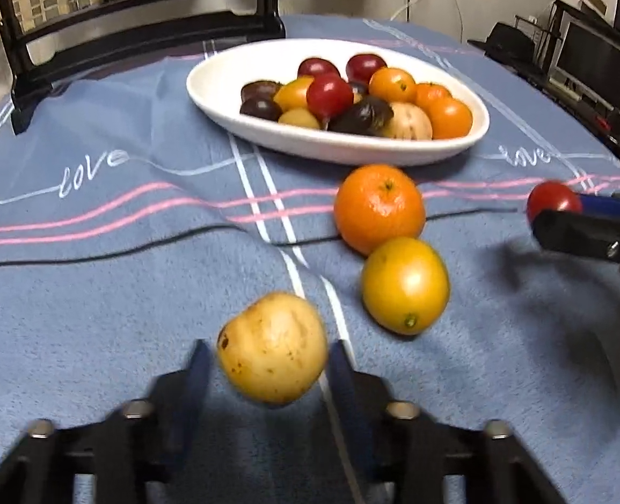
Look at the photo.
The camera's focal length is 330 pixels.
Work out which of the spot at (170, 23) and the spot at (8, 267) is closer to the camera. Of the spot at (170, 23) and the spot at (8, 267), nearest the camera position is the spot at (8, 267).
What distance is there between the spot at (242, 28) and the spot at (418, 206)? The real-world distance between the spot at (242, 28) and the spot at (418, 206) is approximately 14.4 inches.
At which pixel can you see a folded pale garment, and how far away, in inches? This image doesn't seem to have a folded pale garment in it.
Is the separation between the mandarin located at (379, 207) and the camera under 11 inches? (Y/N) Y
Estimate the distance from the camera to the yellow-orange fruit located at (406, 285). Seen from the camera, the yellow-orange fruit located at (406, 285) lies at a depth of 4.6 inches.
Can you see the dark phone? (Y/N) N
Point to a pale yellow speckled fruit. (274, 347)
